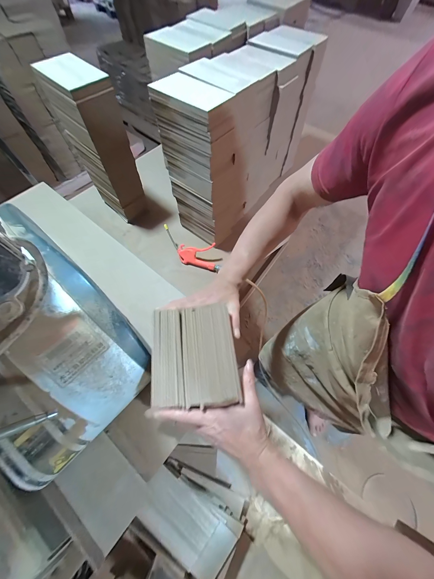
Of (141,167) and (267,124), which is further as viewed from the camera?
(141,167)

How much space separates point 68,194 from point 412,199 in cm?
231.3

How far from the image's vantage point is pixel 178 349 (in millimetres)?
366

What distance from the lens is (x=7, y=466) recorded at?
11.67 inches

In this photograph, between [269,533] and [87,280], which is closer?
[87,280]

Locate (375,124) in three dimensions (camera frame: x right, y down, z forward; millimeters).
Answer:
(157, -164, 211)

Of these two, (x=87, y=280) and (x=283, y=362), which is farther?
(x=283, y=362)

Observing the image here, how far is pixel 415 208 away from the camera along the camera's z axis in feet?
0.605

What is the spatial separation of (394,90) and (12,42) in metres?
2.011

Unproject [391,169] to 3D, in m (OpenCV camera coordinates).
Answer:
(0.169, -0.116, 0.206)

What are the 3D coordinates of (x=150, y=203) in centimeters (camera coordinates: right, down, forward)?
(-24.2, -31.5, 77.9)

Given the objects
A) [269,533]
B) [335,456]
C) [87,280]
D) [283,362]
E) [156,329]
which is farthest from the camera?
[335,456]

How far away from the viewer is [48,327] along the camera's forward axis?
0.307m

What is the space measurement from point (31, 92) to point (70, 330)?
1.976m

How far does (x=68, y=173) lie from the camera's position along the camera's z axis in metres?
1.836

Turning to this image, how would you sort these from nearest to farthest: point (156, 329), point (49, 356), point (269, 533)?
point (49, 356) < point (156, 329) < point (269, 533)

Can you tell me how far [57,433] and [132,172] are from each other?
2.225 ft

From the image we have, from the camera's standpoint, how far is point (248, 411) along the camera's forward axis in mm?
335

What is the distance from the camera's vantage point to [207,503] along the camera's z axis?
1.511ft

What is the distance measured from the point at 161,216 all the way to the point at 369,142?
722mm

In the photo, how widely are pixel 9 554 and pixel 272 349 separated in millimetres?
706

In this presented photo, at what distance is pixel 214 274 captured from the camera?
2.307ft

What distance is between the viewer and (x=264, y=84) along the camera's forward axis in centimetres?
53.2
